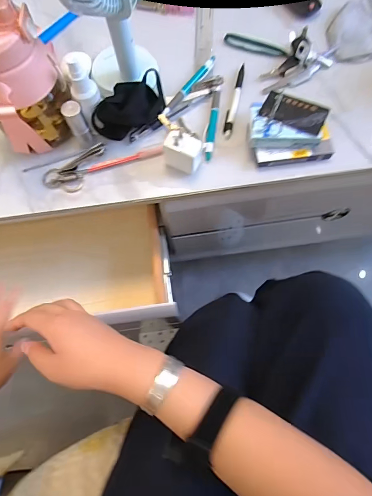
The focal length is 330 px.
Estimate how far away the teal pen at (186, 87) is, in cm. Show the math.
Edges: (215, 58), (164, 114)
True span across the view ≈ 11.3 cm
Span in pixels = sqrt((215 - 164)^2 + (114 - 58)^2) = 76 px
Distance = focal length * true span / span in pixels = 330 * 11.3 / 76 = 49.1 cm
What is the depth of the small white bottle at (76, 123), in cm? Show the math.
Edges: (66, 101), (89, 146)
True span across the view ≈ 6.7 cm
Span in pixels = sqrt((89 - 66)^2 + (146 - 101)^2) = 51 px
Distance = focal length * true span / span in pixels = 330 * 6.7 / 51 = 43.4 cm
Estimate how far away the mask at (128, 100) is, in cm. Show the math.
Edges: (92, 124), (163, 93)
True span across the view ≈ 10.9 cm
Span in pixels = sqrt((163 - 92)^2 + (124 - 93)^2) = 77 px
Distance = focal length * true span / span in pixels = 330 * 10.9 / 77 = 46.7 cm
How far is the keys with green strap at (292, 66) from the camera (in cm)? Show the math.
Edges: (224, 38), (334, 61)
True span across the view ≈ 17.6 cm
Span in pixels = sqrt((334 - 224)^2 + (61 - 38)^2) = 112 px
Distance = focal length * true span / span in pixels = 330 * 17.6 / 112 = 51.9 cm
